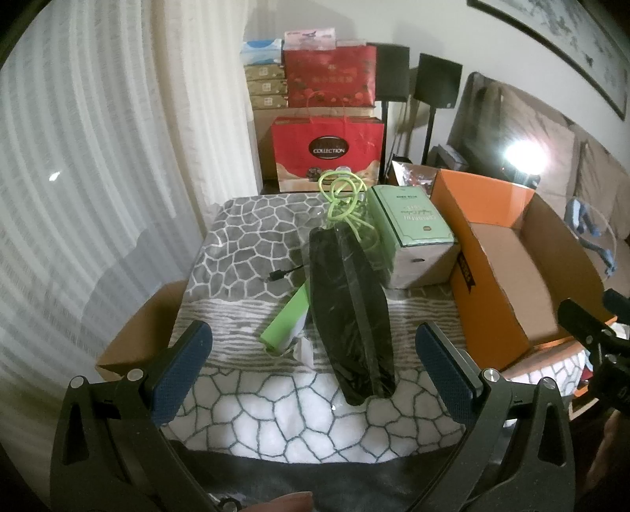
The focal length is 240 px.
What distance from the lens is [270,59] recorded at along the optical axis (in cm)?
56.7

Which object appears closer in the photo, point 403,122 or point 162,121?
point 162,121

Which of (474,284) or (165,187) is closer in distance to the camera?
(474,284)

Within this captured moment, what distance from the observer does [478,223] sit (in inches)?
15.28

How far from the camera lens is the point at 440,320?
0.262m

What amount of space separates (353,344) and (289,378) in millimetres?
75

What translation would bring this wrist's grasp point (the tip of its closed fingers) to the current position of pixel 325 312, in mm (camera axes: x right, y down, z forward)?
(13, 26, 120)

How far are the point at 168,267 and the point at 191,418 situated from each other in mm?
417

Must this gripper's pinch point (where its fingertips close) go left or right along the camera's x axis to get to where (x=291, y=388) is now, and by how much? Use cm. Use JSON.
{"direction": "left", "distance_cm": 2.2}

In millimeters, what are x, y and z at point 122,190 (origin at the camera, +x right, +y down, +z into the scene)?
(-355, -119, 341)

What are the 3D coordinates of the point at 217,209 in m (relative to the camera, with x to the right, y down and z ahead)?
(-0.199, -0.093, 0.478)

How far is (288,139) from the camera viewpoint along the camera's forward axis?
2.153 ft

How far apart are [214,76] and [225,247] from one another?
0.338 metres

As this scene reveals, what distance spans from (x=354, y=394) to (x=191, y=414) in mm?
172

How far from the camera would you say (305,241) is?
36.6cm

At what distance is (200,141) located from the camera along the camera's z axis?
370 mm

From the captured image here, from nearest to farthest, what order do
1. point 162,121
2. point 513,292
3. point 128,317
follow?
point 513,292, point 162,121, point 128,317

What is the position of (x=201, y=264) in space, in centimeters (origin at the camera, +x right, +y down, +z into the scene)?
(-16.8, 1.5, 34.2)

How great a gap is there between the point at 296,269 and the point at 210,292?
12.3 centimetres

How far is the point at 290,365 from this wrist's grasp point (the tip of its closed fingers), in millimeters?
137

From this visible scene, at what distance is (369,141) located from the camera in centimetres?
66.3

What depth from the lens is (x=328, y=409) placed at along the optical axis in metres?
0.202

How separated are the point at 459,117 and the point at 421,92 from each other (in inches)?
12.48

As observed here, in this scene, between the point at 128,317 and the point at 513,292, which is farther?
the point at 128,317

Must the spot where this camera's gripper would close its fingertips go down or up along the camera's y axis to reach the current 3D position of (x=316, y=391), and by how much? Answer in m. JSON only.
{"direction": "down", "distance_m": 0.102}

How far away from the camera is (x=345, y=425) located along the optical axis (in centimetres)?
18.8

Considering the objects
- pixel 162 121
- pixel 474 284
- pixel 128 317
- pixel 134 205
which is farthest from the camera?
pixel 128 317
